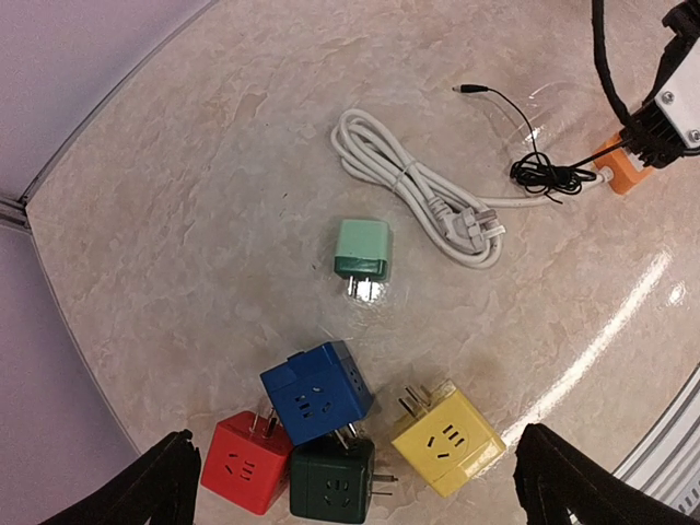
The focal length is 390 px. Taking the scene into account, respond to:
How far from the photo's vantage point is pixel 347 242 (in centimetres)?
30.5

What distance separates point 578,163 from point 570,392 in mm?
203

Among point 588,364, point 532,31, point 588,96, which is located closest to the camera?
point 588,364

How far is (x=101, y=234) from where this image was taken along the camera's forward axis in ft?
1.249

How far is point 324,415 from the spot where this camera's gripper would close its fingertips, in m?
0.168

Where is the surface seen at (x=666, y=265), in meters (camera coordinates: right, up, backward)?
(0.298, -0.002, -0.280)

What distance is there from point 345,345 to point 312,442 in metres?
0.084

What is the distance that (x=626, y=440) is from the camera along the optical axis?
0.261 meters

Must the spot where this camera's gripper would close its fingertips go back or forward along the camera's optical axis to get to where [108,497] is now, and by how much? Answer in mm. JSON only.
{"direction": "back", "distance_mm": 36}

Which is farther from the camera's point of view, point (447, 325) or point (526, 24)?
point (526, 24)

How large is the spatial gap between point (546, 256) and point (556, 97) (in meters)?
0.165

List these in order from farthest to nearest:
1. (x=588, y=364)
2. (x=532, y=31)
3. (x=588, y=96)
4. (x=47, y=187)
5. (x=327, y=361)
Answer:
(x=47, y=187)
(x=532, y=31)
(x=588, y=96)
(x=588, y=364)
(x=327, y=361)

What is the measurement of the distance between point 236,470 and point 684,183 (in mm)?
492

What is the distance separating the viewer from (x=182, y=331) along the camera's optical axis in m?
0.343

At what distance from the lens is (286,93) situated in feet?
1.214

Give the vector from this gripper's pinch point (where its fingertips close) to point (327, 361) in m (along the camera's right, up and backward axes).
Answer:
(-0.018, -0.017, -0.165)

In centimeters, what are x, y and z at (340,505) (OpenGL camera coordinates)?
(-0.8, -17.5, -24.1)

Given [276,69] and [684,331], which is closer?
[684,331]

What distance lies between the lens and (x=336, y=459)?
0.250 meters

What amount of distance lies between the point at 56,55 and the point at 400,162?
17.70 inches

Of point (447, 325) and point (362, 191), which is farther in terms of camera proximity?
point (362, 191)

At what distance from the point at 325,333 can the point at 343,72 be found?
0.258 meters

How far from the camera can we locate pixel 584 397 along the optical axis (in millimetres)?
276

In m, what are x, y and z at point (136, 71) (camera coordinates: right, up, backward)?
(-0.289, 0.257, -0.420)

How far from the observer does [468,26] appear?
35.3cm

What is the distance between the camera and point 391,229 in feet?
1.075

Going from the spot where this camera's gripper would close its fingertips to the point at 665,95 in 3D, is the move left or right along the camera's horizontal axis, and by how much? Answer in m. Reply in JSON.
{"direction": "right", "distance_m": 0.165}
